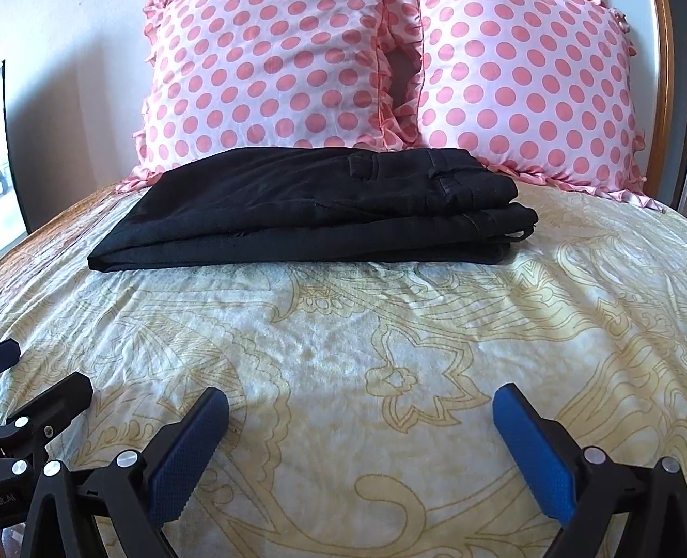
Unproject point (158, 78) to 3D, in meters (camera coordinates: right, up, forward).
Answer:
(-0.341, 0.372, 0.424)

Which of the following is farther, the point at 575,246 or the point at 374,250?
the point at 575,246

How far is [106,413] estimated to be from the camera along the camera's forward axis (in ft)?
0.349

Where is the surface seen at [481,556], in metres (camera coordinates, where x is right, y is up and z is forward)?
(0.040, -0.083, 0.061)

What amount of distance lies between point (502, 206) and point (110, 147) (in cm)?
86.3

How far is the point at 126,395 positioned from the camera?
0.116m

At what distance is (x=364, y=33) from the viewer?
38.0 cm

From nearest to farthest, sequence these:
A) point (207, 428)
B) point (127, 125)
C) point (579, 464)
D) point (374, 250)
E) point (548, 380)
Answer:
1. point (579, 464)
2. point (207, 428)
3. point (548, 380)
4. point (374, 250)
5. point (127, 125)

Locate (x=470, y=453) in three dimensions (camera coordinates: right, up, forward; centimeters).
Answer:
(4.4, -6.1, 9.3)

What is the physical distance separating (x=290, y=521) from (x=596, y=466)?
0.090 metres

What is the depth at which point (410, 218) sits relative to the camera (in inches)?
7.35

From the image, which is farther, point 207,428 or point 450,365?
point 450,365

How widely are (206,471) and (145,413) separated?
4.1cm

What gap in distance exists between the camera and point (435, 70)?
1.311 ft

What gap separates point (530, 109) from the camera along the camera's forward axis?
1.123ft

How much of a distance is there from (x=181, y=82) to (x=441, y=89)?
422mm

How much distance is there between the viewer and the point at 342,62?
396 millimetres

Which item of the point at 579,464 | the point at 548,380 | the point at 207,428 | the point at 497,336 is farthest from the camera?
the point at 497,336

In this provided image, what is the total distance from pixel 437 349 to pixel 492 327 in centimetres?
3.4

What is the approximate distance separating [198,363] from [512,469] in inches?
5.45

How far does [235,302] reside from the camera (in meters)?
0.174

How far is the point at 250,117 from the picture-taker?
1.386 feet

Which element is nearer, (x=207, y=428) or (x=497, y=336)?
(x=207, y=428)
